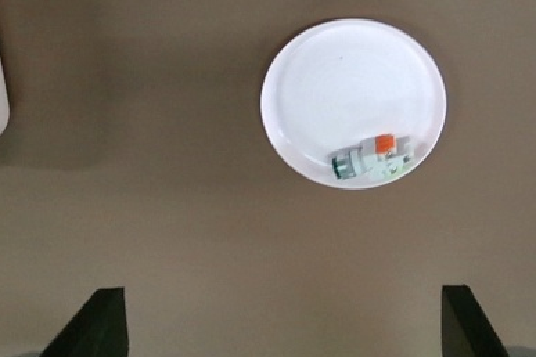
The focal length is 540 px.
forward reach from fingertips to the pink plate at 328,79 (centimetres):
38.5
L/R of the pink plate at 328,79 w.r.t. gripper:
right
